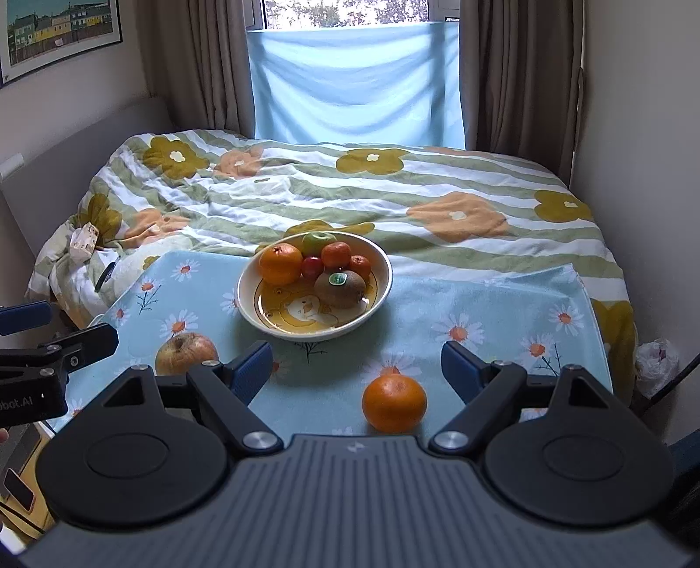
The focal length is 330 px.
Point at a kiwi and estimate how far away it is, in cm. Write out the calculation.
Pixel: (341, 290)
Endpoints: (314, 289), (365, 289)
Span in the image = 365 - 314 = 51 px
Physical span: about 6.2 cm
Distance from the camera = focal length * physical span / span in the image = 330 * 6.2 / 51 = 40.1 cm
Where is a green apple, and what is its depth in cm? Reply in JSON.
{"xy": [314, 241], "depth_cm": 43.5}
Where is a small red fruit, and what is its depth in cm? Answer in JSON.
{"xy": [312, 267], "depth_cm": 41.6}
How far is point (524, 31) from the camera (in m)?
0.966
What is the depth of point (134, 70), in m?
1.251
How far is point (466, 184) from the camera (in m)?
1.034
